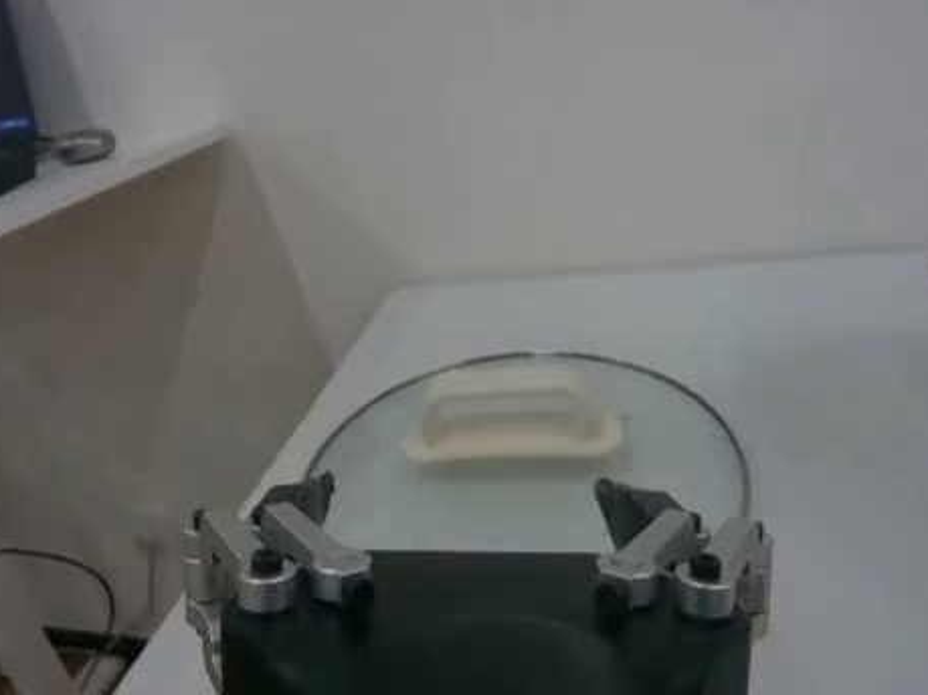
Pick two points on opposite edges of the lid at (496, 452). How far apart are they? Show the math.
Real size: about 28.0 cm
Edge pixels: (320, 452), (740, 452)
Size in pixels = 740 - 320 = 420 px
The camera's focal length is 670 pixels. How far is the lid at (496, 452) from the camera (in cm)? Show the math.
Distance = focal length * real size / size in pixels = 670 * 28.0 / 420 = 44.7 cm
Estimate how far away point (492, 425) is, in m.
0.41
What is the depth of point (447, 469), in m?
0.43
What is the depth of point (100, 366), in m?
0.91
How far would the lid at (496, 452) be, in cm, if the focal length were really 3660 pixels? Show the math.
Distance = focal length * real size / size in pixels = 3660 * 28.0 / 420 = 244.0 cm
